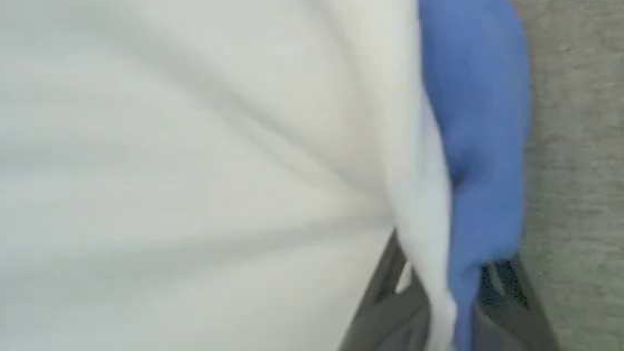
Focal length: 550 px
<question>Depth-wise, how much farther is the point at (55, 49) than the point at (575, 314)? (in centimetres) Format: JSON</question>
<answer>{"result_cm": 7.2}</answer>
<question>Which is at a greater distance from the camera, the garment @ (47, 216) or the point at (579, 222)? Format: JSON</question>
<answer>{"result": "garment @ (47, 216)"}</answer>
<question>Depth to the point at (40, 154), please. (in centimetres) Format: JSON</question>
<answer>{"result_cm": 17.6}</answer>
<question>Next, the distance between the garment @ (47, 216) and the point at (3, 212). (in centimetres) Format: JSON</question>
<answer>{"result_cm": 1.7}</answer>
